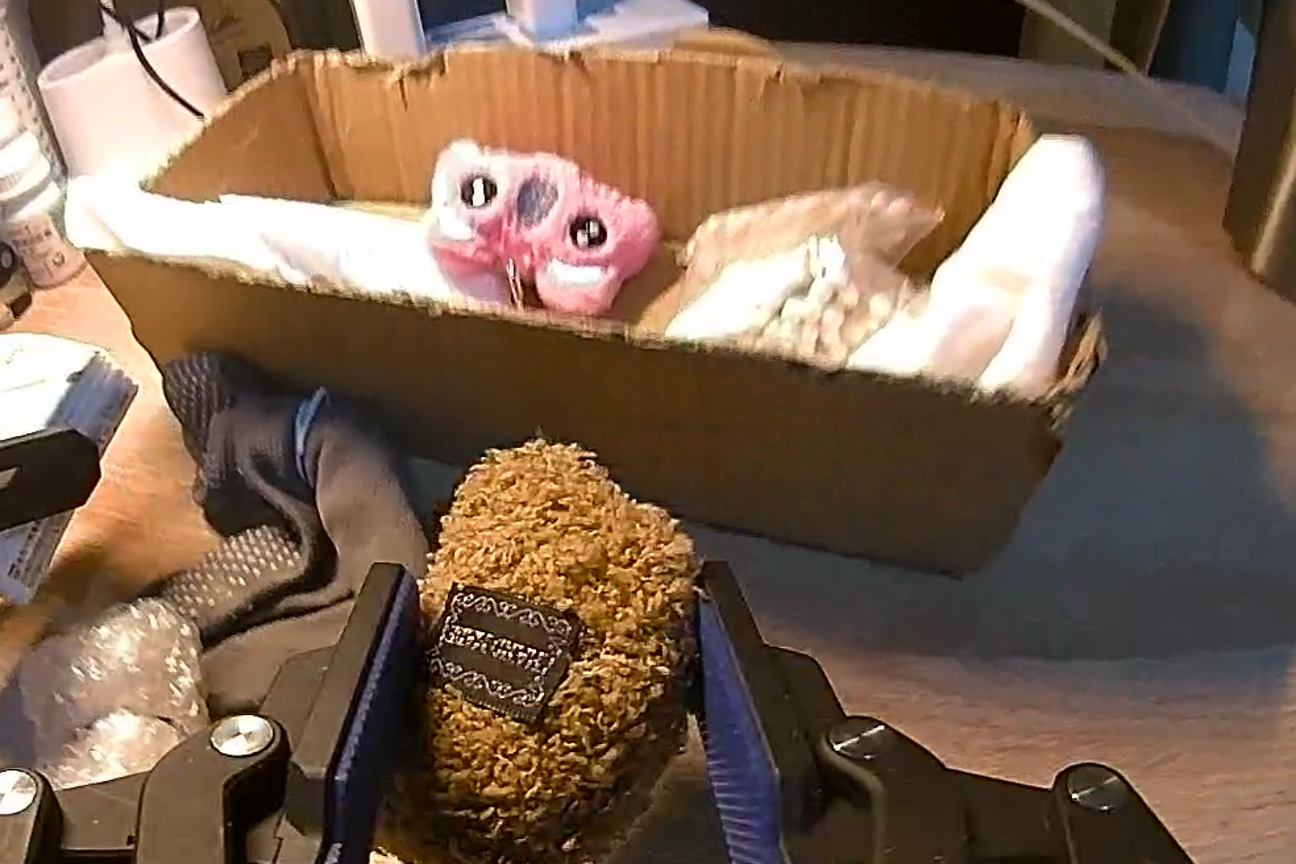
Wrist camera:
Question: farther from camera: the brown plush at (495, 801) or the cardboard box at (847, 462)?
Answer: cardboard box

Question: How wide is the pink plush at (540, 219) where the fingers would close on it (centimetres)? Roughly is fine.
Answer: 4

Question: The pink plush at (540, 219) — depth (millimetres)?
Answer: 250

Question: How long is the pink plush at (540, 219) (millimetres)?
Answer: 72

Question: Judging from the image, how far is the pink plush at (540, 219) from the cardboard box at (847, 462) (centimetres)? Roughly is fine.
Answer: 13

